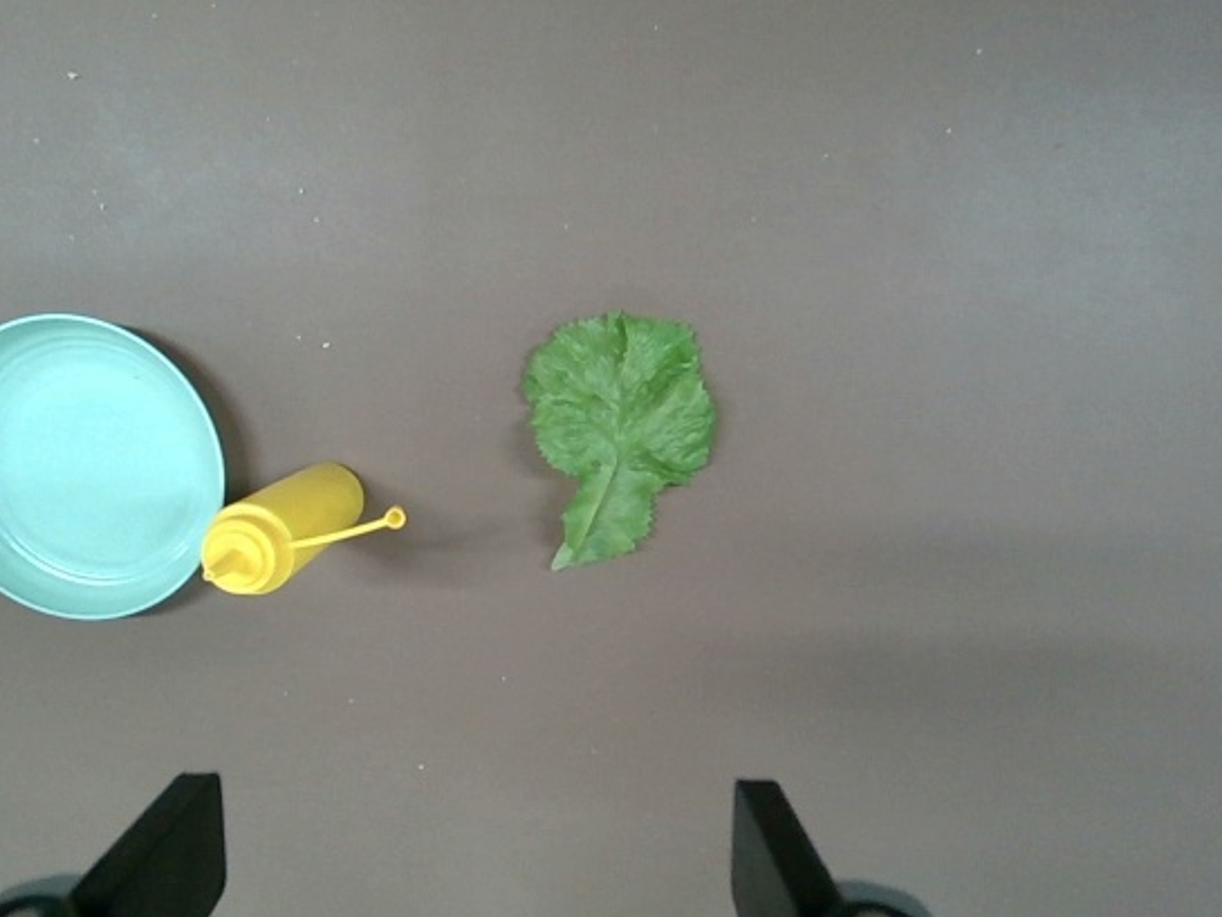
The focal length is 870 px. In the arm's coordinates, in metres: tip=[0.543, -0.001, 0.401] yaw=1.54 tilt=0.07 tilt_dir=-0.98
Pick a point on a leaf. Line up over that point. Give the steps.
Leaf: at (615, 391)
Where the gripper would land: (557, 477)
Error right in the image ≈ 0.037 m
Error up in the image ≈ 0.056 m
Image right, in the arm's axes = (cos(yaw), sin(yaw)) = (cos(1.54), sin(1.54)) = (0.031, 1.000)
Image up, in the arm's axes = (-sin(yaw), cos(yaw)) = (-1.000, 0.031)
Move = error right × image right + error up × image up = 0.037 × (0.031, 1.000) + 0.056 × (-1.000, 0.031) = (-0.055, 0.039) m
New position = tip + move = (0.543, -0.001) + (-0.055, 0.039) = (0.488, 0.038) m
Distance to move = √((-0.055)² + 0.039²) = 0.067 m
Lined up to begin with (within 0.02 m)? 0.067 ≥ 0.02, so no
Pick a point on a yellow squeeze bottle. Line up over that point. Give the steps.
Yellow squeeze bottle: at (272, 534)
Where the gripper would land: (557, 477)
Error right in the image ≈ -0.136 m
Error up in the image ≈ -0.007 m
Image right, in the arm's axes = (cos(yaw), sin(yaw)) = (cos(1.54), sin(1.54)) = (0.031, 1.000)
Image up, in the arm's axes = (-sin(yaw), cos(yaw)) = (-1.000, 0.031)
Move = error right × image right + error up × image up = -0.136 × (0.031, 1.000) + (-0.007) × (-1.000, 0.031) = (0.003, -0.136) m
New position = tip + move = (0.543, -0.001) + (0.003, -0.136) = (0.546, -0.137) m
Distance to move = √(0.003² + (-0.136)²) = 0.136 m
Lined up to begin with (within 0.02 m)? 0.136 ≥ 0.02, so no
